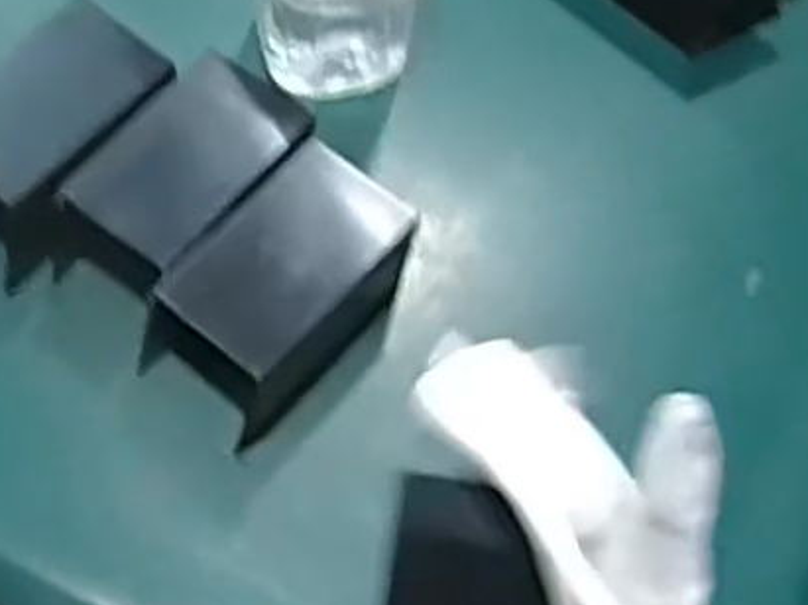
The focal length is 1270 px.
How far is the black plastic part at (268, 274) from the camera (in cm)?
49.4
